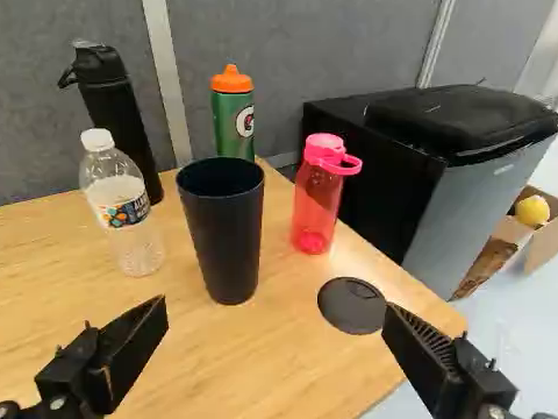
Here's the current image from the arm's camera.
Sanity check: how long is the black cup really? Measure in mm. A rough figure will do. Number only. 177
Do you know how wide the black cup is? Measure in mm. A rough figure will do. Number only. 73
Which is the closer of the two, the pink-topped bottle @ column 327, row 163 or the green bottle @ column 231, row 86? pink-topped bottle
